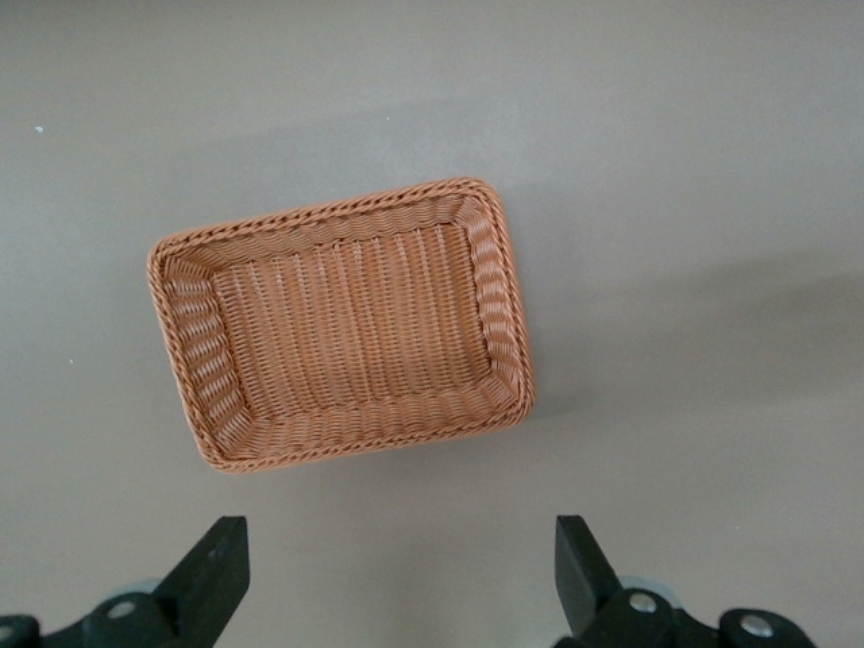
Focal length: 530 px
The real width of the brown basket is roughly 9.5 inches.
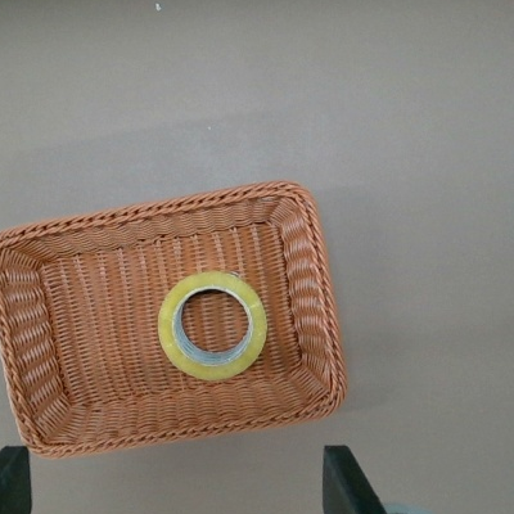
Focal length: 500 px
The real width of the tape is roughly 4.3 inches.
